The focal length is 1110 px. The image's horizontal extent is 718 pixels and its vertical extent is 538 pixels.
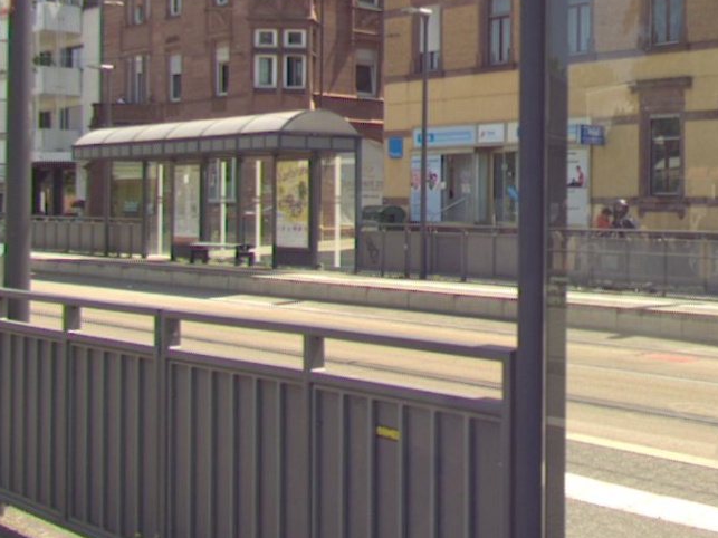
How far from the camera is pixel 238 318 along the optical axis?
16697 mm

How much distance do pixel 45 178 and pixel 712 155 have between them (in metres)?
39.6

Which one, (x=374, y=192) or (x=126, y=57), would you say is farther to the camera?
(x=126, y=57)

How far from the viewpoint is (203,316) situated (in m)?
17.0

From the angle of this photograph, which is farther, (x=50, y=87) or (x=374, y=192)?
(x=50, y=87)

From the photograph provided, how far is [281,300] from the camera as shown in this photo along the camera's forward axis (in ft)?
63.3

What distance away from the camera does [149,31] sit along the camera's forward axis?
47885 millimetres

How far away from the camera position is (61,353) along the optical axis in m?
10.1

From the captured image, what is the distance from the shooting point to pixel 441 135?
33.9m

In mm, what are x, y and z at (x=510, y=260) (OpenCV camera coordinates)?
(2512, -127, 18104)

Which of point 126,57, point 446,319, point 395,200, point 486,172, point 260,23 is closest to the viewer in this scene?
point 446,319

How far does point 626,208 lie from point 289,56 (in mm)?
16459

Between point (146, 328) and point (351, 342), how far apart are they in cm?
320

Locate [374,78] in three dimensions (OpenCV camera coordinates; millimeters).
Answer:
(685, -7238, 43471)

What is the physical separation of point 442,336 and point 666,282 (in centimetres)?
375

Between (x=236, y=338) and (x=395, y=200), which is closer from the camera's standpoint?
(x=236, y=338)

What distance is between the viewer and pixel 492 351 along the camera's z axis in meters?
12.4

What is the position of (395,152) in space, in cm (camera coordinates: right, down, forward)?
(123, -360, 3541)

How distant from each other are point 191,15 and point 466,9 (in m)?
15.8

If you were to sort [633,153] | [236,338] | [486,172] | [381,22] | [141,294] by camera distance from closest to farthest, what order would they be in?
1. [236,338]
2. [141,294]
3. [633,153]
4. [486,172]
5. [381,22]

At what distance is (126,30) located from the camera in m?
49.4

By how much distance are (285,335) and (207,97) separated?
103ft

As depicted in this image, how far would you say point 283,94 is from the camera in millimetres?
40698
